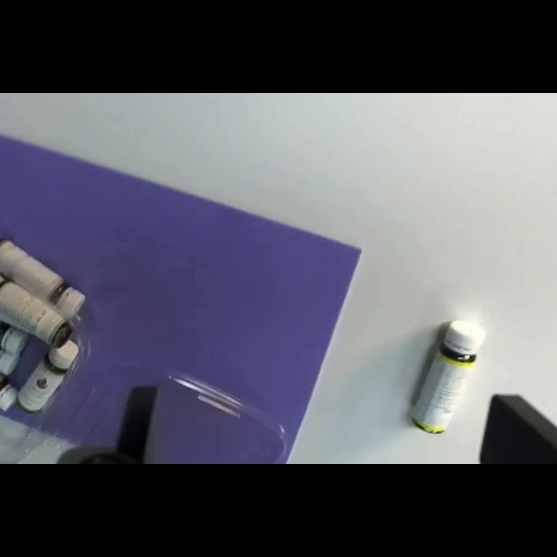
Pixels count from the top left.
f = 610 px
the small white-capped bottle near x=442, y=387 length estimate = 8.1 centimetres
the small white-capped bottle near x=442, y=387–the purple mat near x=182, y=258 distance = 20.0 centimetres
